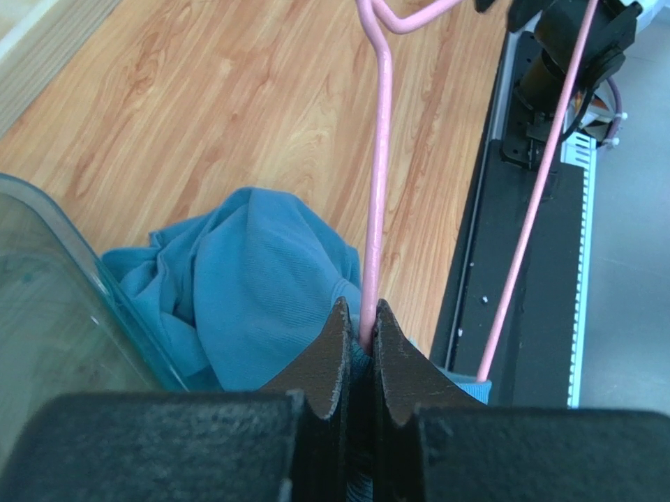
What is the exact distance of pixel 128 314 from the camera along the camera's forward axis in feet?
1.072

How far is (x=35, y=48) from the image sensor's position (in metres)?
0.438

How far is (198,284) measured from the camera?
0.355 m

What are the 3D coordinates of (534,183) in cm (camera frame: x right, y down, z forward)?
(22.2, -7.5, 48.8)

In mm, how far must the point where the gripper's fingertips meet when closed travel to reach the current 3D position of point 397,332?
36

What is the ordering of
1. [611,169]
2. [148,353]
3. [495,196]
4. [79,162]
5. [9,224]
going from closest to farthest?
[148,353] → [9,224] → [79,162] → [495,196] → [611,169]

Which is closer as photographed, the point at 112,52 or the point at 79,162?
the point at 79,162

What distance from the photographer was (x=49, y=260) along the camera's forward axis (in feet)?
1.348

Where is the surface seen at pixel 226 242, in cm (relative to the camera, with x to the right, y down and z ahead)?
(-8.4, -0.7, 36.1)

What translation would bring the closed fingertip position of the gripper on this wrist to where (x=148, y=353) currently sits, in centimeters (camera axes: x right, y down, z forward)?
(-13.6, 4.9, 16.8)

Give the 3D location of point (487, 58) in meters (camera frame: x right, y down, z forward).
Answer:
(0.191, -0.241, 0.555)

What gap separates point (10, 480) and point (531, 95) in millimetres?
566

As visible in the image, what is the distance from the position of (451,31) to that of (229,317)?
17.86 inches

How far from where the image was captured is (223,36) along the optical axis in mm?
516

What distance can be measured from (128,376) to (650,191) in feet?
1.939

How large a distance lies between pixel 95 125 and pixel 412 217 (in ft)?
1.074

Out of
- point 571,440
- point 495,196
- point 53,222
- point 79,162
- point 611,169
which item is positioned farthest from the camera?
point 611,169

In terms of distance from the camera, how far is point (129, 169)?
44.9cm

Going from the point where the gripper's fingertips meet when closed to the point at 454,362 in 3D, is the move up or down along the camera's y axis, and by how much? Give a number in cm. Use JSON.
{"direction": "down", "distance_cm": 8.5}

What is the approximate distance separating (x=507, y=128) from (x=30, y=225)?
0.492 metres

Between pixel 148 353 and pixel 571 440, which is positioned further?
pixel 148 353

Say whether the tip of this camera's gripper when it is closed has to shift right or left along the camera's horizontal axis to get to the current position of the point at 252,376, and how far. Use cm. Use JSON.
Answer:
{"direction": "left", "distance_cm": 6.7}

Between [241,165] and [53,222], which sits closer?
[53,222]

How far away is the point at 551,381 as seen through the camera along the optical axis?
1.381 feet

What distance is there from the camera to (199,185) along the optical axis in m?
0.452

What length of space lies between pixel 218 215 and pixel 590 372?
38.3 centimetres

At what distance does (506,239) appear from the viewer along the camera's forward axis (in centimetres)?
46.8
